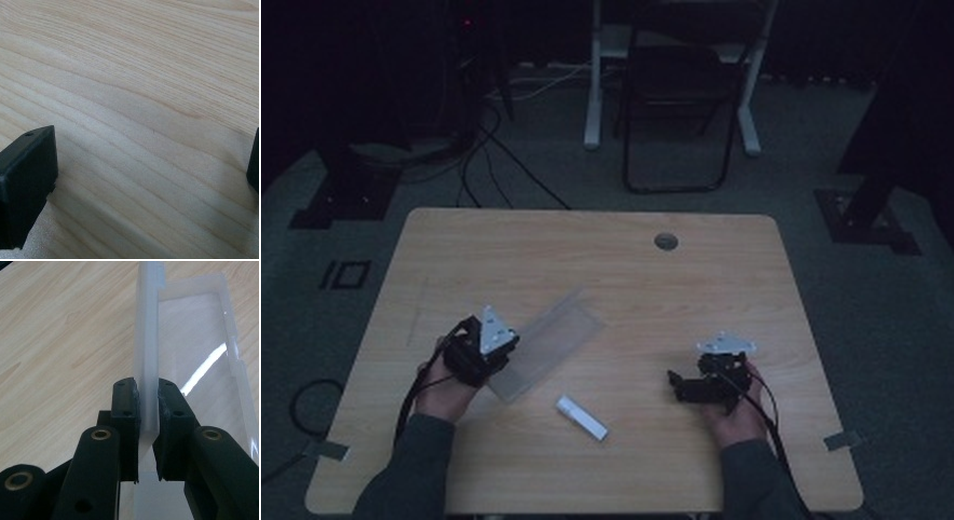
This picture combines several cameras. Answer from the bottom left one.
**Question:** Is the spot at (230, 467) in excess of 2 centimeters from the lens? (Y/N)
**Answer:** Y

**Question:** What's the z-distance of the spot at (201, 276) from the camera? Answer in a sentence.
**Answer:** In camera coordinates, the spot at (201, 276) has a depth of 23.2 centimeters.

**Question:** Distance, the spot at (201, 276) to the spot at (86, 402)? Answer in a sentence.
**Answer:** distance from the spot at (201, 276) to the spot at (86, 402) is roughly 16.7 centimeters

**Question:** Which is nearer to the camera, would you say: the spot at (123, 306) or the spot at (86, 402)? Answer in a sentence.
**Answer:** The nearer to the camera, of the spot at (123, 306) and the spot at (86, 402), is the spot at (86, 402).

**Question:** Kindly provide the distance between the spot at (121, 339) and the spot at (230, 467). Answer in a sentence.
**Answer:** The distance of the spot at (121, 339) from the spot at (230, 467) is about 17.5 centimeters.

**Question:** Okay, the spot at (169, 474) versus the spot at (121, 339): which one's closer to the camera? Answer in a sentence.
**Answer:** Of the spot at (169, 474) and the spot at (121, 339), the one in front from the camera's view is the spot at (169, 474).

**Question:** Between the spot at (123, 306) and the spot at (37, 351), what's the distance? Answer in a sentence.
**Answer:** distance from the spot at (123, 306) to the spot at (37, 351) is roughly 10.0 centimeters

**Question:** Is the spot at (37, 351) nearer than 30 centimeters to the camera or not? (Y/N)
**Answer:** Y

